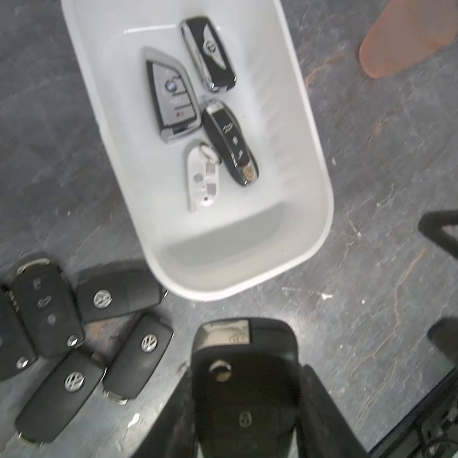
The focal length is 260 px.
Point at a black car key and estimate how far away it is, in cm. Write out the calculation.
Position in the image: (42, 291)
Edge pixels: (29, 262), (65, 351)
Apparent span = √((65 - 29)² + (351 - 262)²) = 96 px
True span ≈ 7.0 cm
Depth = focal length · true span / apparent span = 260 · 7.0 / 96 = 19.0 cm
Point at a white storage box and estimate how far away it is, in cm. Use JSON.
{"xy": [212, 252], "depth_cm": 25.3}
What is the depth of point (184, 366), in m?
0.24
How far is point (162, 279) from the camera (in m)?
0.18
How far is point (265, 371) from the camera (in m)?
0.07
